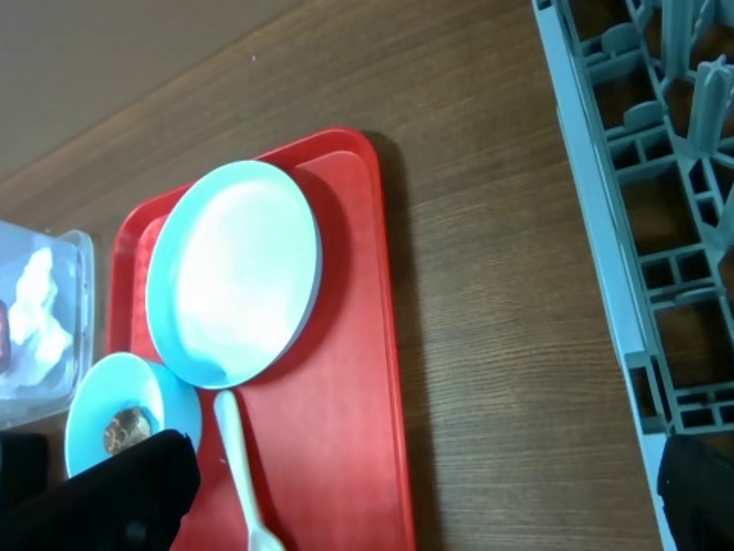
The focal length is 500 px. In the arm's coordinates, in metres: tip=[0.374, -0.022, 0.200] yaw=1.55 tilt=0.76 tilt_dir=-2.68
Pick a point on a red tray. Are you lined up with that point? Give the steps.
Red tray: pixel (323, 404)
Going straight down, the gripper lands at: (575, 415)
Gap right in the picture: about -0.175 m
Gap up in the picture: about 0.002 m
Picture right, in the arm's axes = (cos(yaw), sin(yaw)) = (cos(1.55), sin(1.55)) = (0.021, 1.000)
Picture up, in the arm's axes = (-sin(yaw), cos(yaw)) = (-1.000, 0.021)
Move = gap right * picture right + gap up * picture up = -0.175 * (0.021, 1.000) + 0.002 * (-1.000, 0.021) = (-0.006, -0.175) m
Target = tip + move = (0.374, -0.022) + (-0.006, -0.175) = (0.368, -0.197) m
Length of the move = sqrt((-0.006)^2 + (-0.175)^2) = 0.175 m
Lined up (within 0.02 m)? 0.175 >= 0.02, so no
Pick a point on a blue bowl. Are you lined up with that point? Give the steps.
Blue bowl: pixel (126, 383)
Going straight down, the gripper lands at: (575, 415)
Gap right in the picture: about -0.364 m
Gap up in the picture: about 0.016 m
Picture right, in the arm's axes = (cos(yaw), sin(yaw)) = (cos(1.55), sin(1.55)) = (0.021, 1.000)
Picture up, in the arm's axes = (-sin(yaw), cos(yaw)) = (-1.000, 0.021)
Move = gap right * picture right + gap up * picture up = -0.364 * (0.021, 1.000) + 0.016 * (-1.000, 0.021) = (-0.024, -0.364) m
Target = tip + move = (0.374, -0.022) + (-0.024, -0.364) = (0.350, -0.386) m
Length of the move = sqrt((-0.024)^2 + (-0.364)^2) = 0.365 m
Lined up (within 0.02 m)? 0.365 >= 0.02, so no
